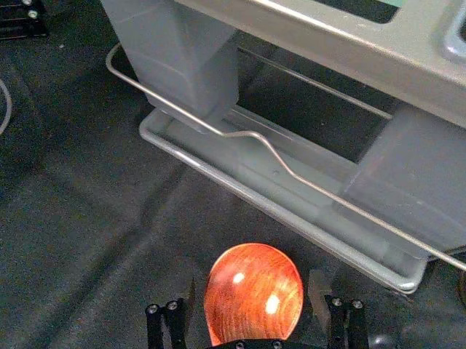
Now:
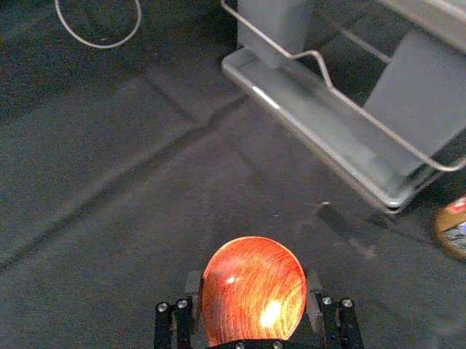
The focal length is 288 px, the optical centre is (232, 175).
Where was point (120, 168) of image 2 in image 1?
[33, 329]
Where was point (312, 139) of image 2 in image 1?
[282, 213]
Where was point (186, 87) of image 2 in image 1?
[102, 175]
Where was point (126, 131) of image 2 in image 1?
[32, 267]
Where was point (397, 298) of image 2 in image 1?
out of view
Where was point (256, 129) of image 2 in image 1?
[206, 214]
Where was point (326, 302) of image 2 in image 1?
on the gripper
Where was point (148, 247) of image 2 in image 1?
out of view
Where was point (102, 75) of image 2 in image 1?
out of view
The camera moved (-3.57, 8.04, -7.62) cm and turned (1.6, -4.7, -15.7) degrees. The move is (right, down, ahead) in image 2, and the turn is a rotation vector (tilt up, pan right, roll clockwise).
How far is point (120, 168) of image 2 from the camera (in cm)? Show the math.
In image 1: (33, 329)
Lens distortion: small
Without the rotation = (33, 329) rotated by (-1.6, 4.7, 15.7) degrees = (31, 276)
Disparity in y = 276 - 168 = 108 px
Pixels from centre = 276 - 175 = 101 px
Depth = (focal length × move down - pixels from centre × move ahead) / disparity = (288 × 8.04 - 101 × (-7.62)) / 108 = (2315.52 - (-769.62)) / 108 = 3085.14 / 108 = 28.6 cm
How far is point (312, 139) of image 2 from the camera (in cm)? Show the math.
In image 1: (282, 213)
Lens distortion: small
Without the rotation = (282, 213) rotated by (-1.6, 4.7, 15.7) degrees = (293, 237)
Disparity in y = 237 - 139 = 98 px
Pixels from centre = 237 - 175 = 62 px
Depth = (focal length × move down - pixels from centre × move ahead) / disparity = (288 × 8.04 - 62 × (-7.62)) / 98 = (2315.52 - (-472.44)) / 98 = 2787.96 / 98 = 28.4 cm
